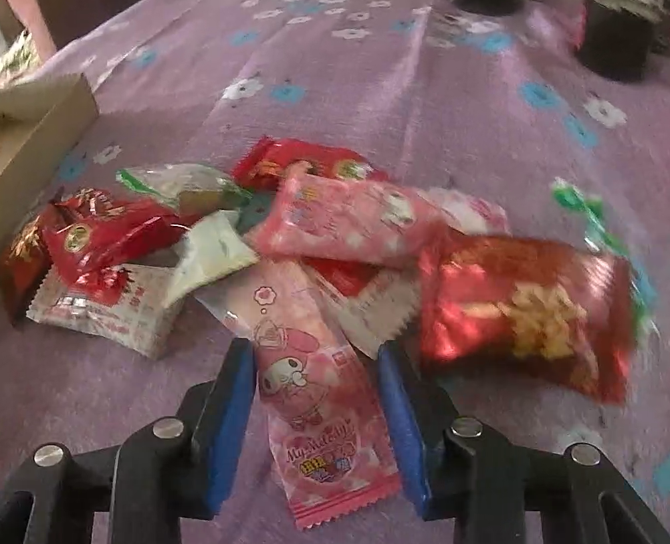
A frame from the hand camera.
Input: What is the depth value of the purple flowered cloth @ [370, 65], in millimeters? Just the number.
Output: 234
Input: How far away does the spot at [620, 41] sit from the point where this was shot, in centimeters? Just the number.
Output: 19.1
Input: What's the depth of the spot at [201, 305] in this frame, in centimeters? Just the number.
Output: 15.6
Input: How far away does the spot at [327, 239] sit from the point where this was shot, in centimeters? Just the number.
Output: 14.1
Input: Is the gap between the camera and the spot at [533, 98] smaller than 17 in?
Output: Yes.
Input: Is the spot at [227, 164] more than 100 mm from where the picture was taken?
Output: Yes.
